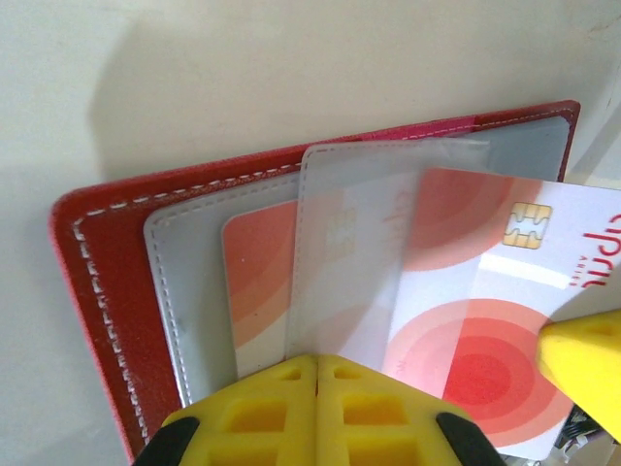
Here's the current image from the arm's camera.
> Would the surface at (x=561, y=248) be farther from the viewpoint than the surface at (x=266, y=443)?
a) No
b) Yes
b
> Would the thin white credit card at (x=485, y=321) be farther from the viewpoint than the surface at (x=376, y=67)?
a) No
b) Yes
b
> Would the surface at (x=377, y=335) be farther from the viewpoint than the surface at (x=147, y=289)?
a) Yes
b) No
a
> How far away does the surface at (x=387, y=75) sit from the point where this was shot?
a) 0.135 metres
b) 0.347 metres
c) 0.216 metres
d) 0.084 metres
d
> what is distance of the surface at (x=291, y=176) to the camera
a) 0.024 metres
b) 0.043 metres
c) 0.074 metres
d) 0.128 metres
c
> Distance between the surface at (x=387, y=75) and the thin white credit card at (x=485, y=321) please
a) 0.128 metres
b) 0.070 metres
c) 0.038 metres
b
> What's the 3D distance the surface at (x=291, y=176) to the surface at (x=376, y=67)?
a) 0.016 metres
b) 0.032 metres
b
